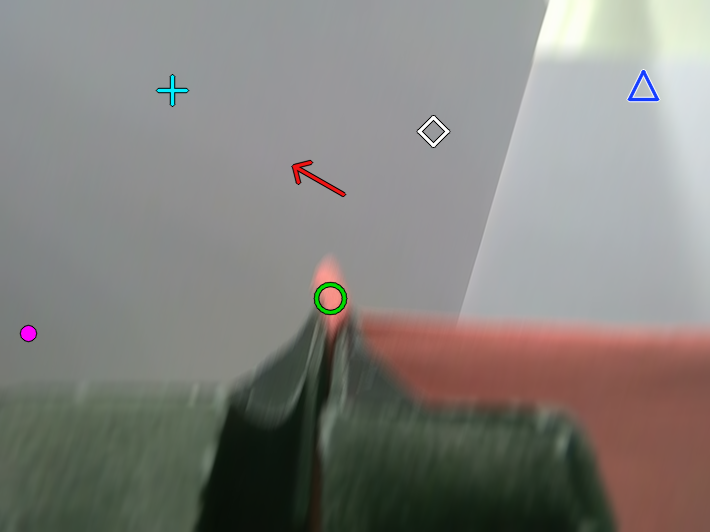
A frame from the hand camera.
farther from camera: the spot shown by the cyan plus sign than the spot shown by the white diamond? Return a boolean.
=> False
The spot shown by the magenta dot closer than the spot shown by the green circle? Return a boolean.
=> False
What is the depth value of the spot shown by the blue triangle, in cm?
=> 83.3 cm
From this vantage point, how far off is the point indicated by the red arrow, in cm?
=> 82.2 cm
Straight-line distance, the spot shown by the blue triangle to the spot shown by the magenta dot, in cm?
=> 119.8 cm
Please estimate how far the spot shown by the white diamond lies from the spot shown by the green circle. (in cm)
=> 88.5 cm
